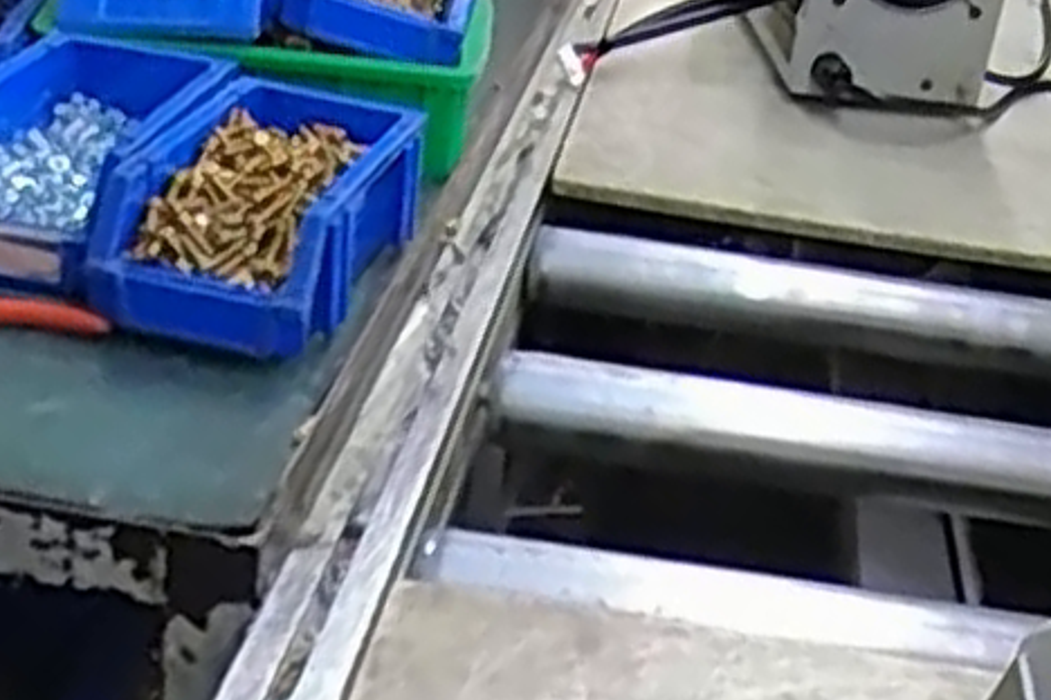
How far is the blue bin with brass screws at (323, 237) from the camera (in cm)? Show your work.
Edge pixels: (91, 213), (416, 213)
Physical size: about 15.7 cm
Apparent size = 416 - 91 = 325 px
Focal length: about 1410 px
Distance from the camera = focal length * physical size / apparent size = 1410 * 15.7 / 325 = 68.1 cm
